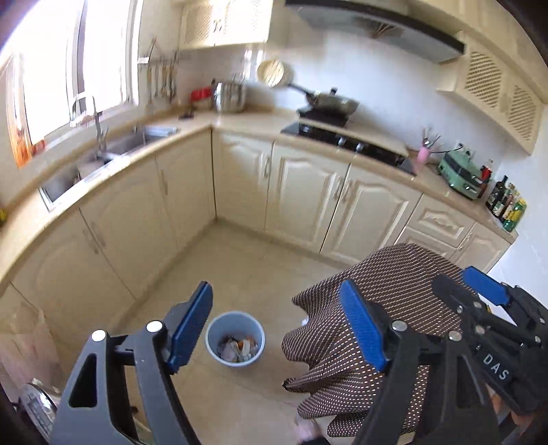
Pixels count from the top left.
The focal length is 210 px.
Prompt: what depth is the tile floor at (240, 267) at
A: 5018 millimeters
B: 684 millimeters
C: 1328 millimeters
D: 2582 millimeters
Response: C

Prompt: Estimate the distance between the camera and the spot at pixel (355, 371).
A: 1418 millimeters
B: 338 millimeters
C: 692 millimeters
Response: B

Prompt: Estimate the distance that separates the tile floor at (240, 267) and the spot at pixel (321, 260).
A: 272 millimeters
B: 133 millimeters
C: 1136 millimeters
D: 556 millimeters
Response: D

